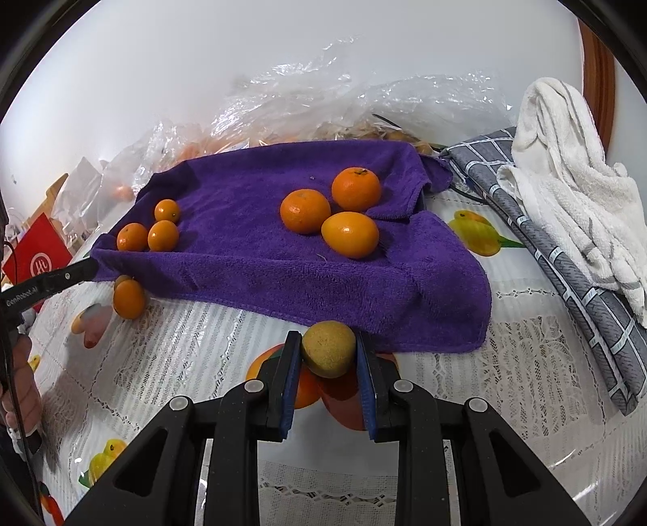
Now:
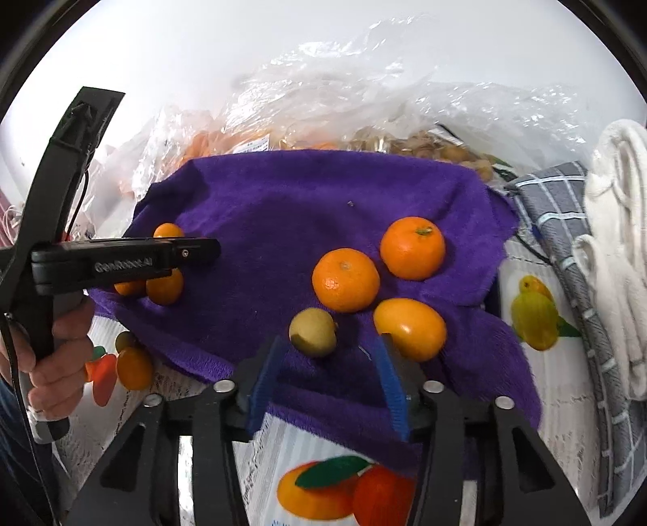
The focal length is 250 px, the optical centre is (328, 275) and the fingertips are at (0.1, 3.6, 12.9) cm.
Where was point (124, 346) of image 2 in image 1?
[123, 280]
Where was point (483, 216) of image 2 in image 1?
[411, 165]
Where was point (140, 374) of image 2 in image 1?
[134, 305]
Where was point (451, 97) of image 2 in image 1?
[384, 91]
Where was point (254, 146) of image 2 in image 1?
[237, 147]
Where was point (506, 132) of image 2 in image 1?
[431, 111]
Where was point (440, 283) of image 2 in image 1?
[379, 208]
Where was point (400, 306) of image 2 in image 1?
[341, 216]
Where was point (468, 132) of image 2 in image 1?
[407, 121]
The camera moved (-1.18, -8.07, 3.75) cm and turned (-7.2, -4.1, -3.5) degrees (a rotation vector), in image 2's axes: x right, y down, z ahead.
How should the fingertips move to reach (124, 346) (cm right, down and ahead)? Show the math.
In image 1: (123, 280)
Lens distortion: too large to triangulate
Depth by eye ≈ 13.6 cm
Right of the camera ≈ -15.4 cm
Down from the camera ≈ 5.4 cm
From the fingertips = (right, down, depth) - fingertips = (-15.4, 5.4, 13.6) - (0.1, 3.6, 12.9) = (-15.5, 1.8, 0.7) cm
Would closing now pinch that exact spot? no
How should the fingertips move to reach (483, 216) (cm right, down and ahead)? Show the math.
In image 1: (411, 165)
Lens distortion: too large to triangulate
Depth by eye ≈ 15.0 cm
Right of the camera ≈ 11.1 cm
Down from the camera ≈ -4.2 cm
From the fingertips = (right, down, depth) - fingertips = (11.1, -4.2, 15.0) - (0.1, 3.6, 12.9) = (11.0, -7.8, 2.1) cm
Would closing now pinch that exact spot? no
